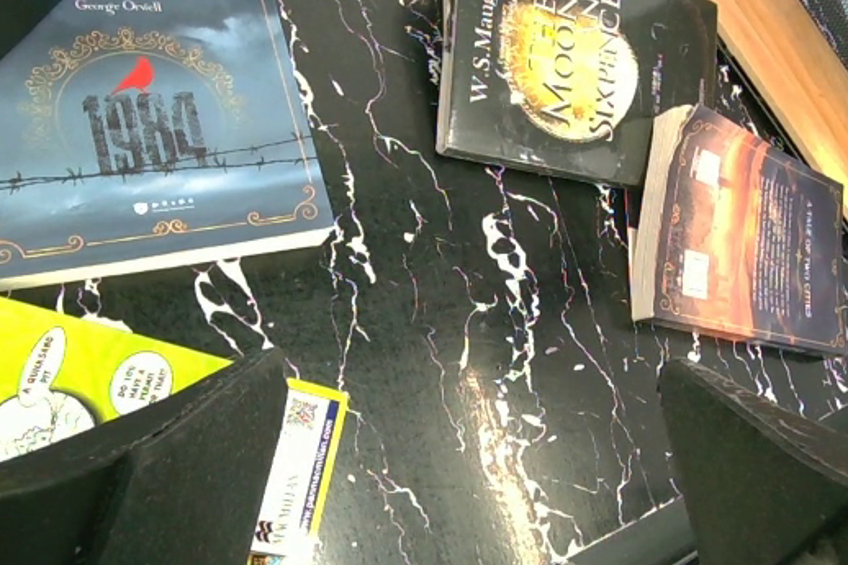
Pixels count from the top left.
Do your fingertips sit left of the black gold-disc book @ [575, 45]? True or false? true
To bring the Robinson Crusoe book @ [735, 261] to the black gold-disc book @ [575, 45], is the motion to the right or to the left in the image? left
In the image, to move the black gold-disc book @ [575, 45] to the Robinson Crusoe book @ [735, 261], is the direction down or up? down
